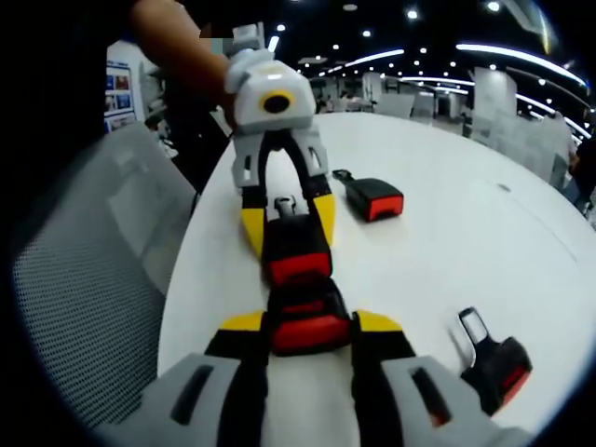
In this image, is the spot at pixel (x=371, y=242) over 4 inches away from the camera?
yes
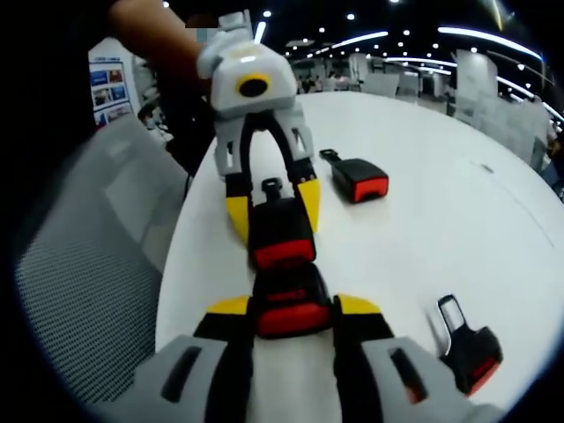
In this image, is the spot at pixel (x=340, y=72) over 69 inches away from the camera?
yes
